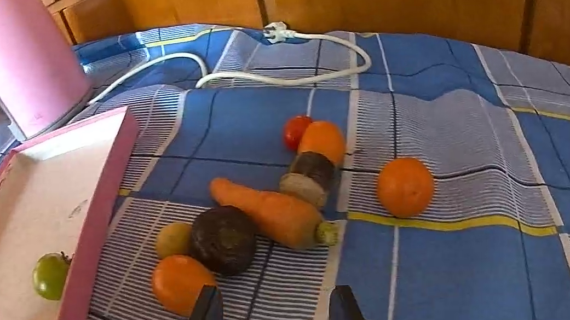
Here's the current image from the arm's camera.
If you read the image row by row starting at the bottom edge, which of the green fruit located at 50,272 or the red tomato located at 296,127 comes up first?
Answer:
the green fruit
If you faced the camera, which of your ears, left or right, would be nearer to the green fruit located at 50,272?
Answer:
right
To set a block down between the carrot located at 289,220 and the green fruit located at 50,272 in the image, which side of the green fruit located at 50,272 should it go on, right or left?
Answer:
right
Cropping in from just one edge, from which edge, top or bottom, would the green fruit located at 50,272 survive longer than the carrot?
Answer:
top
